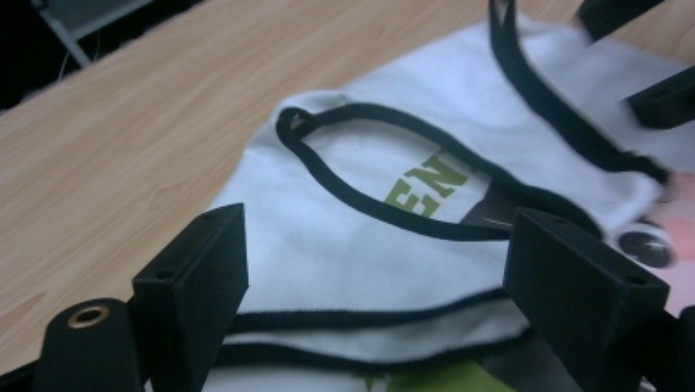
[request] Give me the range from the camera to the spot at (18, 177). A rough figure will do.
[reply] Its depth is about 24 centimeters.
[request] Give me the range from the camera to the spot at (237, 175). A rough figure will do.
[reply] Its depth is about 20 centimeters.
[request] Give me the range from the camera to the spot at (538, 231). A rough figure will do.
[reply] Its depth is about 9 centimeters.
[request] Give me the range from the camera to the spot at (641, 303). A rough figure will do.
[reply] Its depth is about 6 centimeters.
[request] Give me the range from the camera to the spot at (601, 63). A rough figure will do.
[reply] Its depth is about 23 centimeters.
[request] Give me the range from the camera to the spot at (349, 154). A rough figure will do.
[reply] Its depth is about 21 centimeters.
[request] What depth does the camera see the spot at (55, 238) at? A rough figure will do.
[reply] 21 centimeters from the camera.
